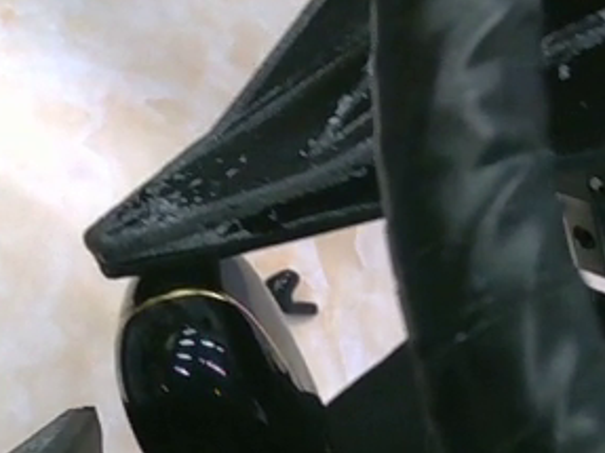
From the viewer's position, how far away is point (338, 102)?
13.8cm

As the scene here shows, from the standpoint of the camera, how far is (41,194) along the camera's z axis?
1.161 ft

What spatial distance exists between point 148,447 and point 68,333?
217mm

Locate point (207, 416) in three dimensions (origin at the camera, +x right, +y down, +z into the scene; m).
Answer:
(-0.014, 0.028, 0.132)

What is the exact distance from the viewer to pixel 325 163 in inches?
4.99

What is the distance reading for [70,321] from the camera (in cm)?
34.5

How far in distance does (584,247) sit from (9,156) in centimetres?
23.8

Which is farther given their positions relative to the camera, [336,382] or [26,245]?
[336,382]

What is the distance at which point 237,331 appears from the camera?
0.442 ft

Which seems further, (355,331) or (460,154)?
(355,331)

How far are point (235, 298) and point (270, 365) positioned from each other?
0.01m

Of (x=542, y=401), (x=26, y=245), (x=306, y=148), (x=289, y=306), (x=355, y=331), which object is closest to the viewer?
(x=542, y=401)

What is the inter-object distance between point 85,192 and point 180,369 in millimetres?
247

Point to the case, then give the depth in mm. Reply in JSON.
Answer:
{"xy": [228, 449], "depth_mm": 135}

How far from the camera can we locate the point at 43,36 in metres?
0.38

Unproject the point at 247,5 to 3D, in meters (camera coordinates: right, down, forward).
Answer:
(-0.026, -0.105, 0.447)

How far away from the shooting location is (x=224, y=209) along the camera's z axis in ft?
0.43

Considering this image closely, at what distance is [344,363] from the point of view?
0.41 m
